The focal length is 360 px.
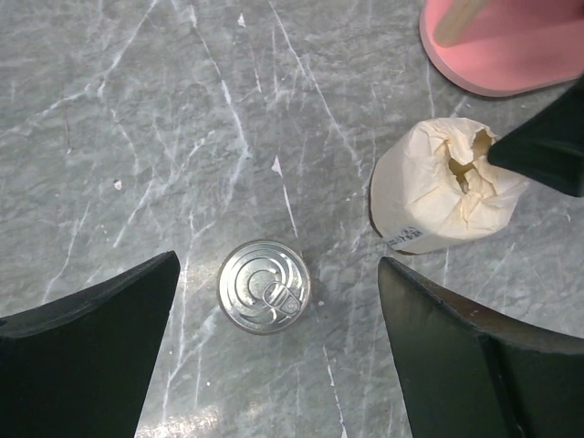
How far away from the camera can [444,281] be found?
0.41 m

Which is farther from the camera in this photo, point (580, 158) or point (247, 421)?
point (247, 421)

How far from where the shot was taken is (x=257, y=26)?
445 mm

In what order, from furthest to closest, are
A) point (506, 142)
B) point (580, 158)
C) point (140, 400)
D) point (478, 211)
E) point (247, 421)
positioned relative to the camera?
1. point (247, 421)
2. point (478, 211)
3. point (506, 142)
4. point (580, 158)
5. point (140, 400)

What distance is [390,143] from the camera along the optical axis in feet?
1.42

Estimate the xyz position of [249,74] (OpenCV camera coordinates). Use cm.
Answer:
(-5.0, -17.8, 43.2)

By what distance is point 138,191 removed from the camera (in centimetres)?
39.2

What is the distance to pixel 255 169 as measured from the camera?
410mm

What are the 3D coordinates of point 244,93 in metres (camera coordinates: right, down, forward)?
(-0.056, -0.153, 0.426)

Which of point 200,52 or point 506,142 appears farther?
point 200,52

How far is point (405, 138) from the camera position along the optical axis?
1.033ft

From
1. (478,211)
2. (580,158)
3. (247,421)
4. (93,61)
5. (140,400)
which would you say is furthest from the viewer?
(93,61)

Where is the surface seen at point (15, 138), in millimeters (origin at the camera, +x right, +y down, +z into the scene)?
(-304, -92, 390)

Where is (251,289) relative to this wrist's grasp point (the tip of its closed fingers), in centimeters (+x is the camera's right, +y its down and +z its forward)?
(-2.5, 3.6, 13.1)

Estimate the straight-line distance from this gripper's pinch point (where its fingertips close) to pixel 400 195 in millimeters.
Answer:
198

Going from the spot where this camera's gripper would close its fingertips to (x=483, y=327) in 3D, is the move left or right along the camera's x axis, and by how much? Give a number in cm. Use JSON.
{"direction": "right", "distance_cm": 4.7}

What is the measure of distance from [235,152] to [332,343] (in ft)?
0.78

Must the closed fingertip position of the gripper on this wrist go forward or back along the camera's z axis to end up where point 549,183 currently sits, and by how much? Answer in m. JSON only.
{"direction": "forward", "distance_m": 0.079}

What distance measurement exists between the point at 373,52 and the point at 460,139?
22.0 centimetres

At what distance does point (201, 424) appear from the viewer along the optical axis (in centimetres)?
35.5

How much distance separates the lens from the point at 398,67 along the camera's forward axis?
17.88 inches

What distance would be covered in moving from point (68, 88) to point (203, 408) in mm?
383

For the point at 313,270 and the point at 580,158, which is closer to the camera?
the point at 580,158

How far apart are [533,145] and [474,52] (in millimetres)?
260

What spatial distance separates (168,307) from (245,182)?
0.28m

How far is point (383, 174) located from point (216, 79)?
0.756 ft

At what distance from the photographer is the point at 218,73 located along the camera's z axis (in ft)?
1.41
